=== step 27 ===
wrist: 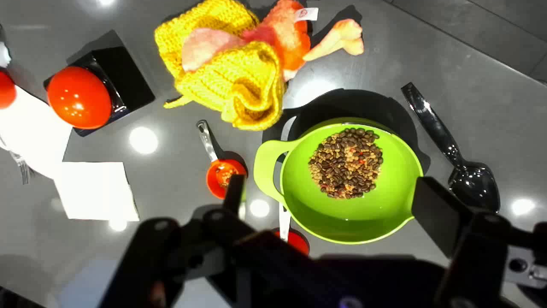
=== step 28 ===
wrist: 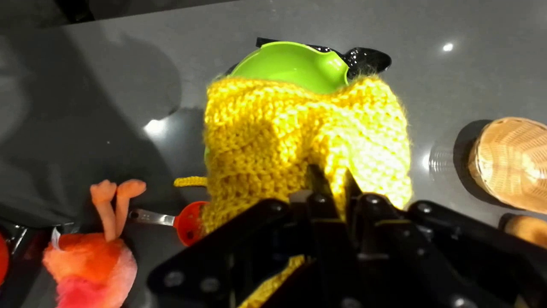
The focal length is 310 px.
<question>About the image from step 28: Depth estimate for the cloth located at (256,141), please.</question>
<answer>It's about 0.180 metres away.</answer>
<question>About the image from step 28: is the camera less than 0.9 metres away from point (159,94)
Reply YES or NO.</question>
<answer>YES.</answer>
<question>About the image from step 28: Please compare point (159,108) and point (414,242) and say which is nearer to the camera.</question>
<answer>I'd say point (414,242).</answer>
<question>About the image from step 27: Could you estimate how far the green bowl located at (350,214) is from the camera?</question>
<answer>Roughly 0.506 metres from the viewpoint.</answer>
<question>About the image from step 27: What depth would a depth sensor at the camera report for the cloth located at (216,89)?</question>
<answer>Its depth is about 0.397 metres.</answer>
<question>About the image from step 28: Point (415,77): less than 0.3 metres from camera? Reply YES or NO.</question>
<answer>NO.</answer>
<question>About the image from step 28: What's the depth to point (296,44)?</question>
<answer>Around 0.427 metres.</answer>
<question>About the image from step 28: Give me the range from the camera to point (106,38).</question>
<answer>Roughly 0.461 metres from the viewpoint.</answer>
